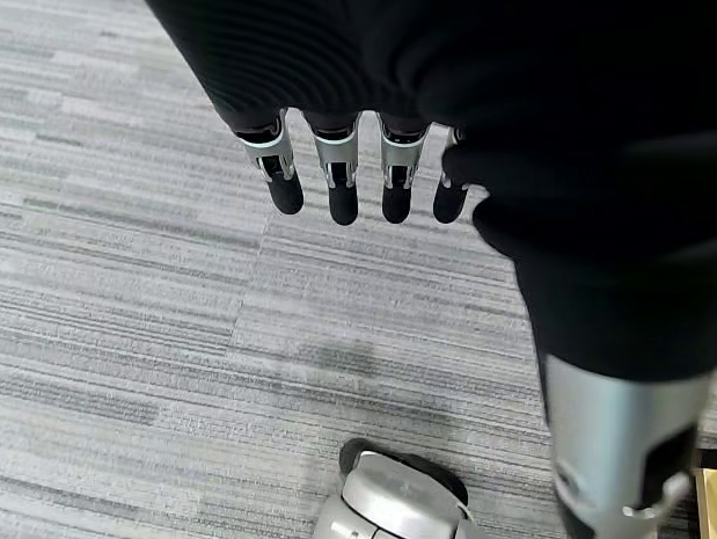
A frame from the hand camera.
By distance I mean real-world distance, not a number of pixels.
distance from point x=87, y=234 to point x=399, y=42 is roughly 0.74 m
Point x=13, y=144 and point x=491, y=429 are 0.98 m apart.
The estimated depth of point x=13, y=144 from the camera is 0.69 m.
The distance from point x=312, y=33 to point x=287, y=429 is 0.54 m.
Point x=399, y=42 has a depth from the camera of 0.06 m.
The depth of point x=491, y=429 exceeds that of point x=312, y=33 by 0.47 m.
